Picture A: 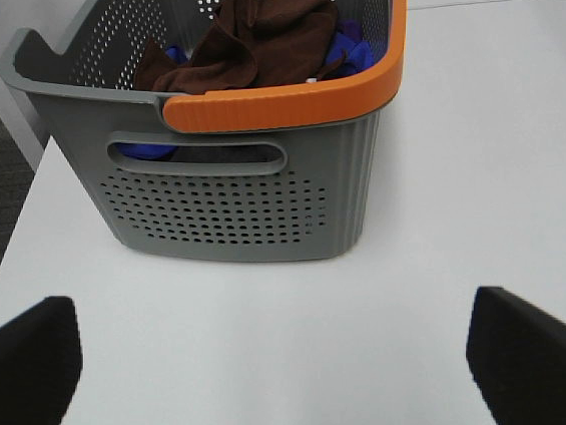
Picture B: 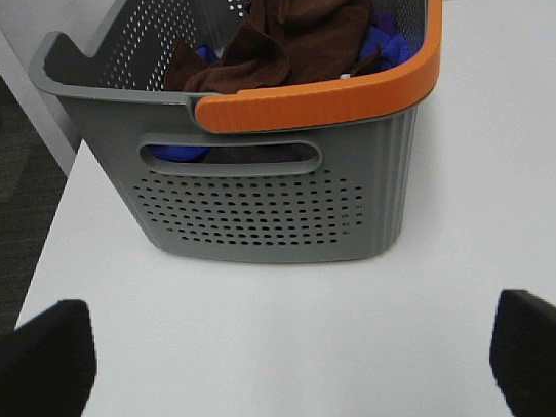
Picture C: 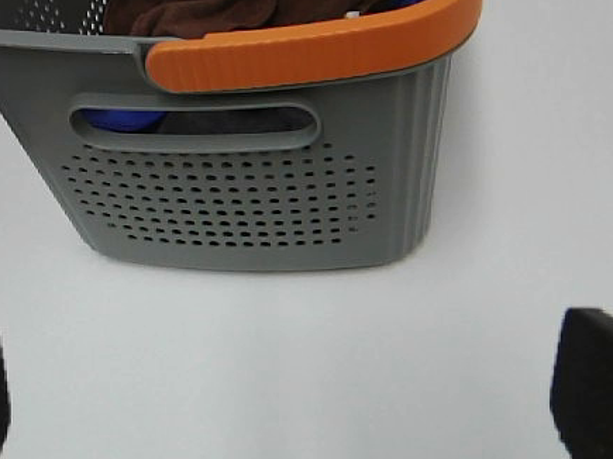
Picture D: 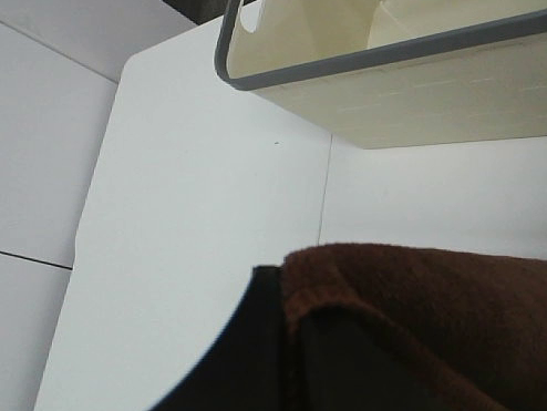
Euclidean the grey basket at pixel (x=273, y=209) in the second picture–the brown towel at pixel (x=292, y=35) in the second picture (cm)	25.1
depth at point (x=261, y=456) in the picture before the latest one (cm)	37.0
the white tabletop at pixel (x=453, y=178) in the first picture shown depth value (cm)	48.6
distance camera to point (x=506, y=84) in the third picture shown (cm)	52.7
